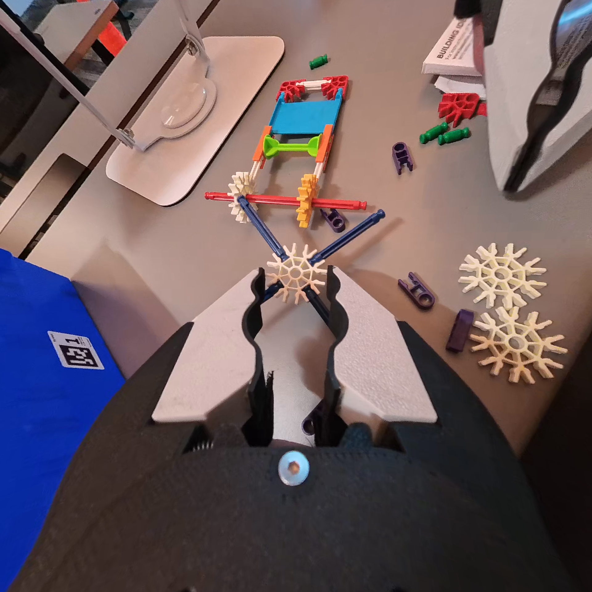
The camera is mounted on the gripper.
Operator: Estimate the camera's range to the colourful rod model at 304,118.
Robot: About 0.216 meters.
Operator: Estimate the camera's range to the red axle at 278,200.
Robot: About 0.187 meters.
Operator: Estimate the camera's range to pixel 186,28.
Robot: About 0.276 meters.
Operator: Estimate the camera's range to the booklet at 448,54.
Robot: About 0.172 meters.
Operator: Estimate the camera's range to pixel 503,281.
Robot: About 0.133 meters.
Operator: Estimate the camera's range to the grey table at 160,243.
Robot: About 0.245 meters.
